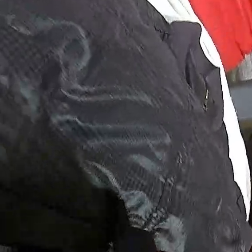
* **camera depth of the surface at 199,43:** 36.3 cm
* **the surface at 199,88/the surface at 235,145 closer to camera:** The surface at 199,88
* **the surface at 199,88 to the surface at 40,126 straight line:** 25.2 cm
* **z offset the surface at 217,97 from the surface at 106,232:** 26.7 cm
